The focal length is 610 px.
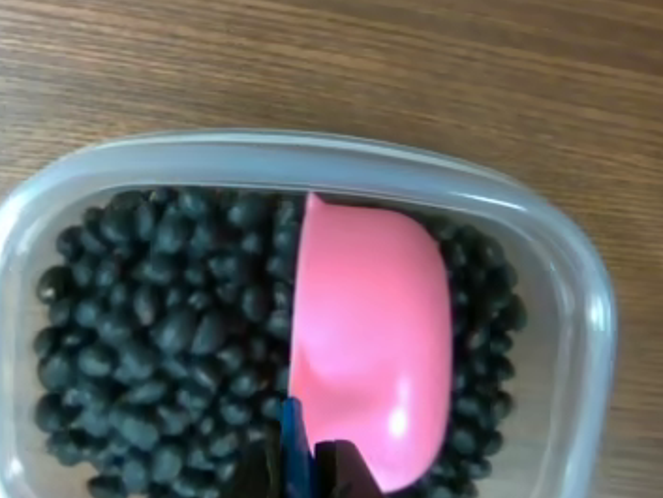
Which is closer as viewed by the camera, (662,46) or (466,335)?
(466,335)

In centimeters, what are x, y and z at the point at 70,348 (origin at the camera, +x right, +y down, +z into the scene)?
(-6.8, 2.6, 15.5)

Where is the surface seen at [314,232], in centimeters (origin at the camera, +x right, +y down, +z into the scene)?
(-0.4, -0.4, 14.8)

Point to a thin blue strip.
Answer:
(293, 446)

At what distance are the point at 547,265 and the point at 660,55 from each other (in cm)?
11.2

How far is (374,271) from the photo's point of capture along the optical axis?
0.483 ft

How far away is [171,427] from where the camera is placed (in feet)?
0.52

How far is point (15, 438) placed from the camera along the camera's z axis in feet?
0.50

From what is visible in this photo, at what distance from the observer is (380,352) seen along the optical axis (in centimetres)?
14.7

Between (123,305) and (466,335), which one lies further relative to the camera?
(466,335)

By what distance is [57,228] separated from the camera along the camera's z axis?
0.488ft

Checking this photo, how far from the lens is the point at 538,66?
0.22m

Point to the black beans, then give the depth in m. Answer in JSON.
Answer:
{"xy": [151, 361], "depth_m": 0.153}

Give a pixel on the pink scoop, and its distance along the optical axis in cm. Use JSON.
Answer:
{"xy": [363, 352], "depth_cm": 14.6}

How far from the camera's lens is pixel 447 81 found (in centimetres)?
21.3

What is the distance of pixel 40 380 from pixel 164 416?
0.04 meters

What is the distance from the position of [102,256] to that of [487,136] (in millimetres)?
137

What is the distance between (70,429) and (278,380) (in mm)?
59

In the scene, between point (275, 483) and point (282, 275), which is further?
point (282, 275)

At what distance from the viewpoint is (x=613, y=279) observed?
0.759 ft
